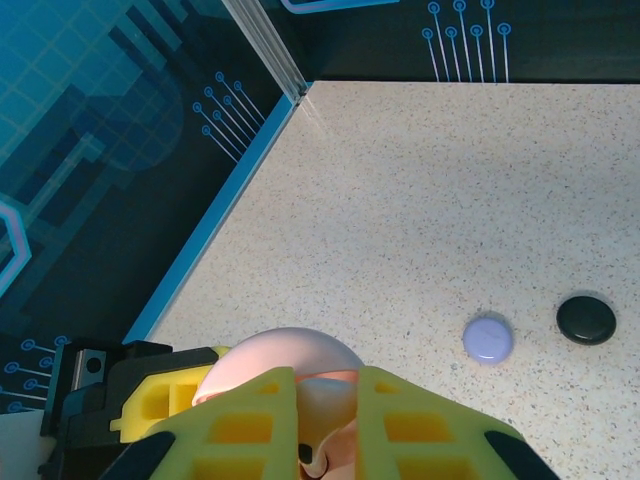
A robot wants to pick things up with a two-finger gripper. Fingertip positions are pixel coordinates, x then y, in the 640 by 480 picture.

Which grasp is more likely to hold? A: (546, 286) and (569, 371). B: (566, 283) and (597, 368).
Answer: B

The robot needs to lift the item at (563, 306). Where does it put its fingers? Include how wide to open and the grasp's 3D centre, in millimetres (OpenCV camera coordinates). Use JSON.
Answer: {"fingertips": [[546, 311], [627, 335]], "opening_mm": 70, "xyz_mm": [264, 79, 389]}

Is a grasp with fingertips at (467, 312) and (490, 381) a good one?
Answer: Yes

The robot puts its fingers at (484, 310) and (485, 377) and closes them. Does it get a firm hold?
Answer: Yes

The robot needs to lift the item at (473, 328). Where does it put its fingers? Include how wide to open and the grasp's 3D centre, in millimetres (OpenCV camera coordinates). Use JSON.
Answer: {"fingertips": [[455, 351], [522, 334]], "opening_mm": 71, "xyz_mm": [179, 107, 419]}

